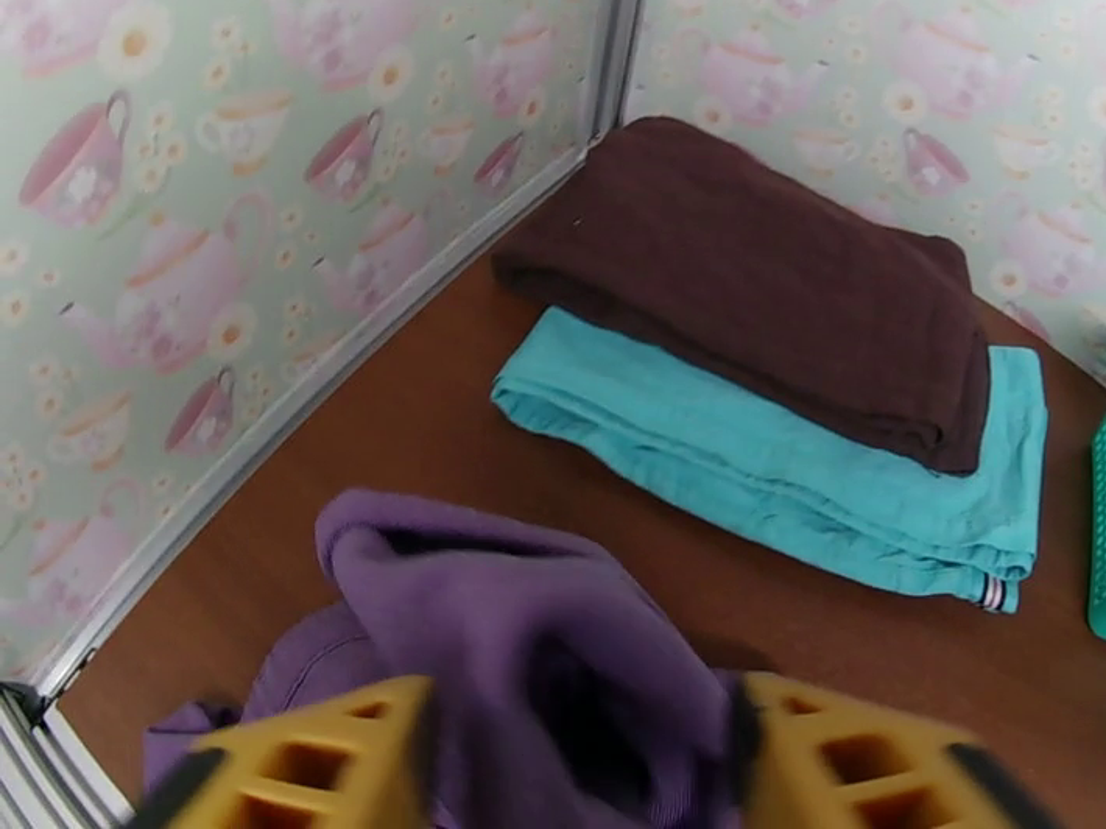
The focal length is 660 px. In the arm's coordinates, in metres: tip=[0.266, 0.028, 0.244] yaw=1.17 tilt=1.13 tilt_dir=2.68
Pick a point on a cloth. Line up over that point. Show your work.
Cloth: at (686, 248)
Spot straight below the gripper: (536, 763)
Offset right in the picture ≈ 0.081 m
Offset up in the picture ≈ 0.308 m
Picture right, in the arm's axes = (cos(yaw), sin(yaw)) = (cos(1.17), sin(1.17)) = (0.390, 0.921)
Picture up, in the arm's axes = (-sin(yaw), cos(yaw)) = (-0.921, 0.390)
Move = offset right × picture right + offset up × picture up = 0.081 × (0.390, 0.921) + 0.308 × (-0.921, 0.390) = (-0.252, 0.195) m
New position = tip + move = (0.266, 0.028) + (-0.252, 0.195) = (0.014, 0.223) m
Length of the move = √((-0.252)² + 0.195²) = 0.319 m
Lined up before moving (within 0.02 m)? 0.319 ≥ 0.02, so no
